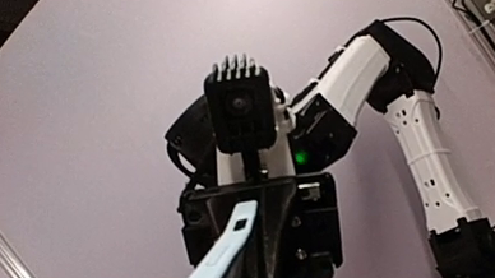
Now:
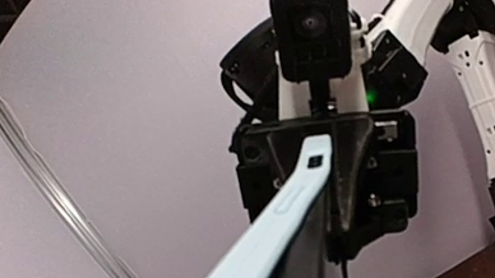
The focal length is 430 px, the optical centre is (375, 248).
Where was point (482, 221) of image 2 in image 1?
[430, 270]
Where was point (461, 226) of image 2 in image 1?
[409, 277]
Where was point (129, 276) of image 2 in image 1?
out of view
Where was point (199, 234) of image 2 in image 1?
out of view
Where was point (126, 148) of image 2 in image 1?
[80, 220]
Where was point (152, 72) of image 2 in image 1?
[101, 144]
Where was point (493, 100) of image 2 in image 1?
[428, 155]
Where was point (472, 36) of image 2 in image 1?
[408, 95]
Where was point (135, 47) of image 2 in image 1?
[85, 120]
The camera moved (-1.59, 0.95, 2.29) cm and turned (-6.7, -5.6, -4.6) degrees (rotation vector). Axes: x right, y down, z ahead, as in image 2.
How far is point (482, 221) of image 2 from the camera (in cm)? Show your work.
Same point in image 1: (430, 270)
Lens distortion: small
With the camera's turn undone = (430, 270) rotated by (6.7, 5.6, 4.6) degrees = (473, 226)
Parallax in x = 473 - 482 = -9 px, too small to triangulate
Estimated depth ~ 76.5 cm
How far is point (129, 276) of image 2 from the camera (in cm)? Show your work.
Same point in image 1: out of view, so can't triangulate
Estimated depth ~ 86.0 cm
